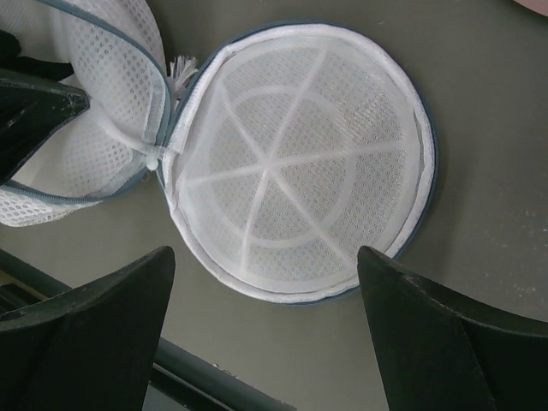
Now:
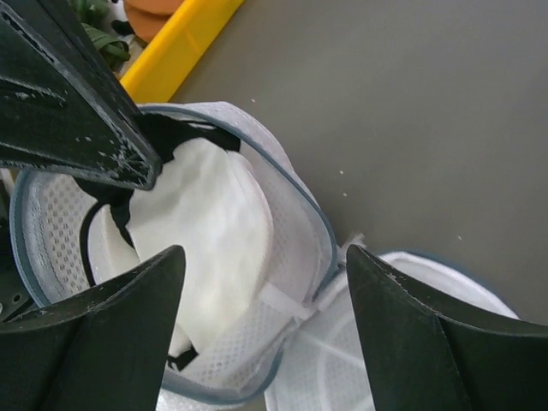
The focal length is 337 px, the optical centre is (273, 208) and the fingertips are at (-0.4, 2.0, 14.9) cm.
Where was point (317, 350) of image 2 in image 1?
[202, 186]
